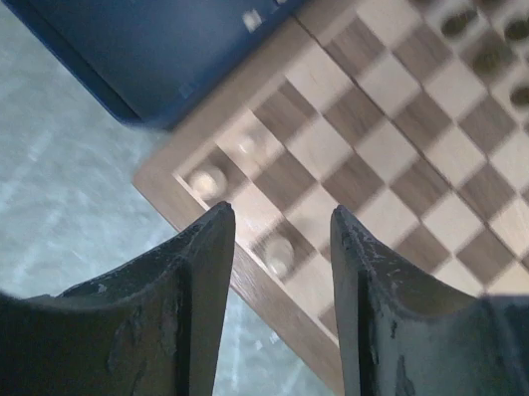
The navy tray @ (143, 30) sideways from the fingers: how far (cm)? Looks like 9.9 cm left.
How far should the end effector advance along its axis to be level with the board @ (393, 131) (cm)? The board @ (393, 131) is 10.2 cm ahead.
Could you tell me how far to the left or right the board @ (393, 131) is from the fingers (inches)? 2.5 in right, roughly.
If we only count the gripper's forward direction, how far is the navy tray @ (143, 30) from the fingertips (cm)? Roughly 16.5 cm ahead of the tips.
